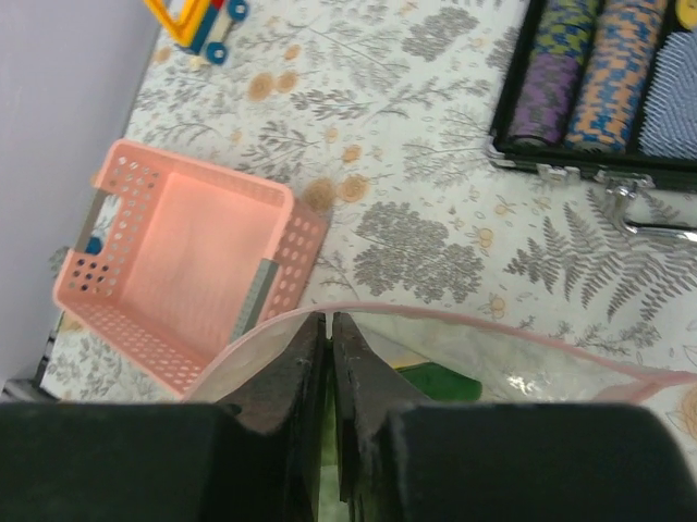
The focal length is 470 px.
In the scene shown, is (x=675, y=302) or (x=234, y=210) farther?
(x=234, y=210)

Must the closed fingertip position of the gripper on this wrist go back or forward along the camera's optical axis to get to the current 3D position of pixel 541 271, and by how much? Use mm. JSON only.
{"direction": "forward", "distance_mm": 223}

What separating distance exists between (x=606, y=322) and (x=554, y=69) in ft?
0.627

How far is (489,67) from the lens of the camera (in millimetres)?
433

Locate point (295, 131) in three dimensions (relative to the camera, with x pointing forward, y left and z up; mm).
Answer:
(528, 60, 146)

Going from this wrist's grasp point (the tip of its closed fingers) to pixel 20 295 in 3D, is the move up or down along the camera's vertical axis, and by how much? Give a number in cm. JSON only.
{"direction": "down", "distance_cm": 3.1}

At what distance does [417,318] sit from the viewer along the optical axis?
0.409m

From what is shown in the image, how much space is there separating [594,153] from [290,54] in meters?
0.372

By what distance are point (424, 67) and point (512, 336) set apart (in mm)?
272

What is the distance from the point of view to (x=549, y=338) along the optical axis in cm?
35.9

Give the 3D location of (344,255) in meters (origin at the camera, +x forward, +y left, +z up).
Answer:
(0.460, 0.004, 0.006)

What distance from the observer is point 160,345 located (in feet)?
1.681

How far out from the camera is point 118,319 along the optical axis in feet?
1.803

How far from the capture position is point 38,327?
0.712 metres

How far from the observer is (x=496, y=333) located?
380mm

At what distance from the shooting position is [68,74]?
675mm

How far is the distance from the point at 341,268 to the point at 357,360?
0.358m

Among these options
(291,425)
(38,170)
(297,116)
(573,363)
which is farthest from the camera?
(38,170)

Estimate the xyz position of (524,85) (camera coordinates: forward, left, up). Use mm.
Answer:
(369, -136, 136)

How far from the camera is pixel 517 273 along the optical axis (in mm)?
380

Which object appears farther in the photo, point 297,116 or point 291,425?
point 297,116

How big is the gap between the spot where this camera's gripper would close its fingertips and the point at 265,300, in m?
0.270

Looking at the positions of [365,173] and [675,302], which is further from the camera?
[365,173]

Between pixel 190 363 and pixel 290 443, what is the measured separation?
1.534ft

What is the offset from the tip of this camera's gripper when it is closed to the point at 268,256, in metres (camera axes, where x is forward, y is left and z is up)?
(0.248, 0.062, 0.024)

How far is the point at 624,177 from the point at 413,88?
0.719 ft

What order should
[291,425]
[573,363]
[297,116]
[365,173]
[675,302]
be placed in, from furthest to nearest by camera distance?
[297,116]
[365,173]
[573,363]
[675,302]
[291,425]
